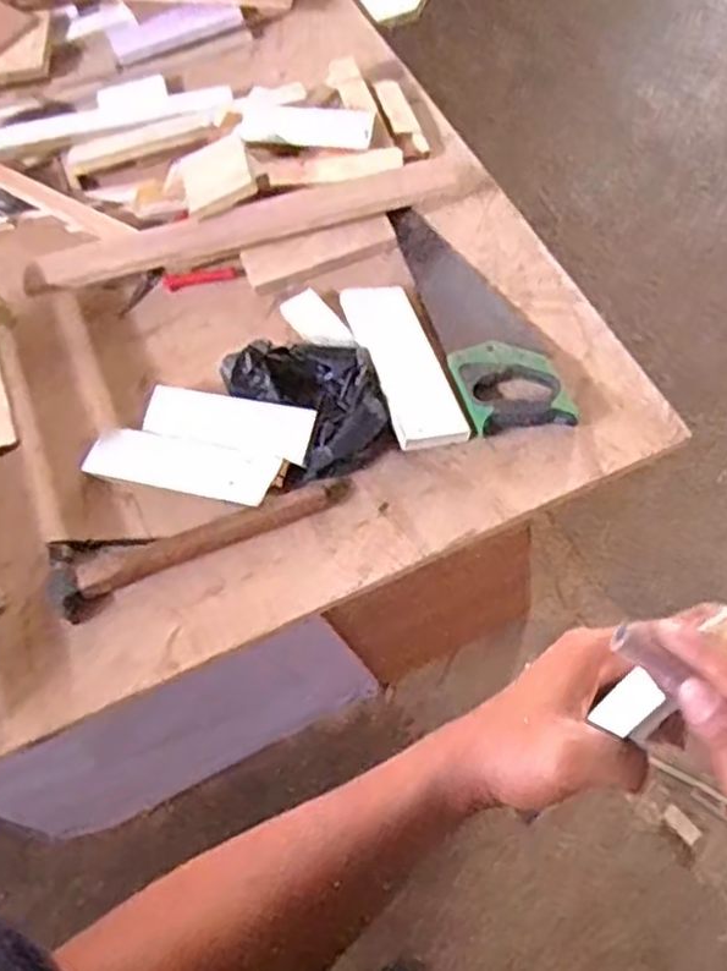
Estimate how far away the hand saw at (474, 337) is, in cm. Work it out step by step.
Edge pixels: (409, 210), (510, 431)
Physical size ~ 30.7 cm
Apparent size = sqrt((510 - 409)**2 + (431 - 210)**2) = 243 px
Focal length ~ 840 px
Depth = focal length * physical size / apparent size = 840 * 30.7 / 243 = 106.1 cm
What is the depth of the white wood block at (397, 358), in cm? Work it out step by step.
Edge pixels: (371, 287), (440, 445)
Physical size ~ 20.9 cm
Apparent size = sqrt((440 - 371)**2 + (445 - 287)**2) = 172 px
Depth = focal length * physical size / apparent size = 840 * 20.9 / 172 = 102.1 cm
